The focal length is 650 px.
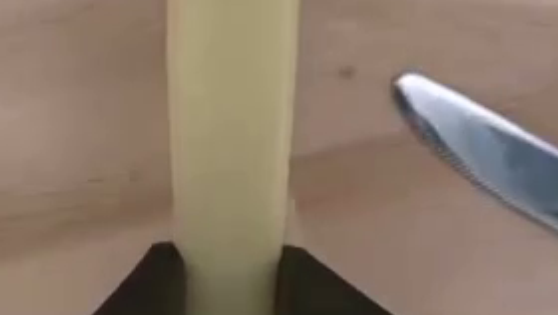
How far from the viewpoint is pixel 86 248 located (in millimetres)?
135

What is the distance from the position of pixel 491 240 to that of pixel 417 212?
0.062ft

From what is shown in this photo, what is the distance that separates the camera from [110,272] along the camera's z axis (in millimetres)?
137

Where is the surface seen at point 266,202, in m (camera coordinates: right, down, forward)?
(-0.002, 0.007, 0.100)

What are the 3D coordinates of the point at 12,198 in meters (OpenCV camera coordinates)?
(-0.057, 0.009, 0.131)

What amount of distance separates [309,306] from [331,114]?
2.62 inches

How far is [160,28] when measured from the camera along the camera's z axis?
0.134 m

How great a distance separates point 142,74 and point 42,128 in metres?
0.024

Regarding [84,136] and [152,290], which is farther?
[84,136]

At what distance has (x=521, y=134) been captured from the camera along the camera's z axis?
0.504ft

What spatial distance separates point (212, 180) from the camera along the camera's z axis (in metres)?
0.097

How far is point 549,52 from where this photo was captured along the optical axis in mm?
154

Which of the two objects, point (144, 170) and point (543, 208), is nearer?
point (144, 170)

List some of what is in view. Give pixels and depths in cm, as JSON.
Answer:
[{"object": "pale yellow handle", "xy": [236, 60], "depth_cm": 9.3}]

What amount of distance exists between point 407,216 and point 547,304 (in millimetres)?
40

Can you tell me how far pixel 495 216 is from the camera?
0.156 meters

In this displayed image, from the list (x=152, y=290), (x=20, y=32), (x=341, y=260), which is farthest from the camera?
(x=341, y=260)

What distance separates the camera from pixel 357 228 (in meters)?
0.149
